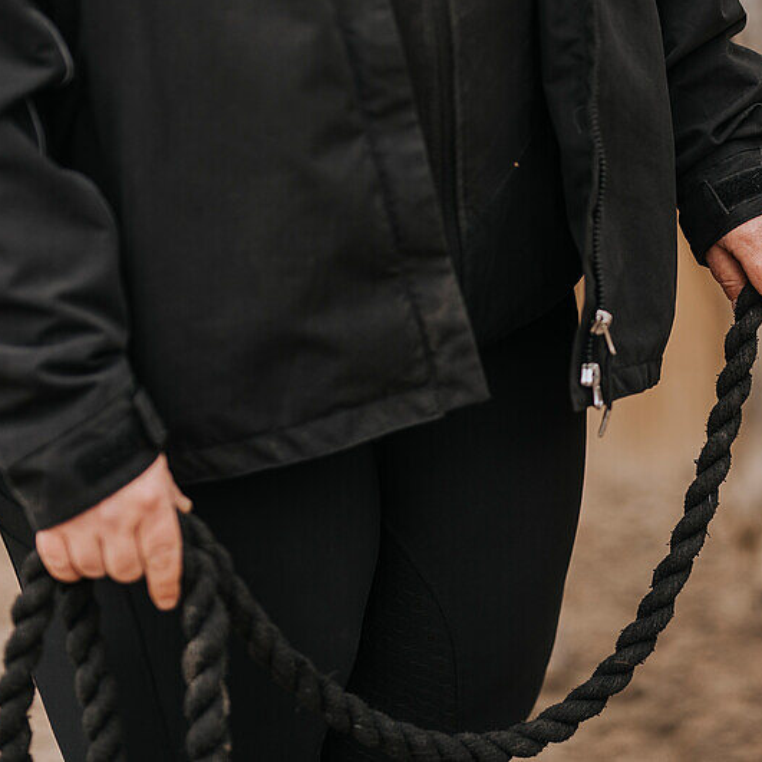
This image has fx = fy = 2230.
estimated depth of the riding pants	5 feet
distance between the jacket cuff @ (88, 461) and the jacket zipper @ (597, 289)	1 foot
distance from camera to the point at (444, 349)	4 feet
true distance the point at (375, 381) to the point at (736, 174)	1 foot
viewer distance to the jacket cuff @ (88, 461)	4 feet
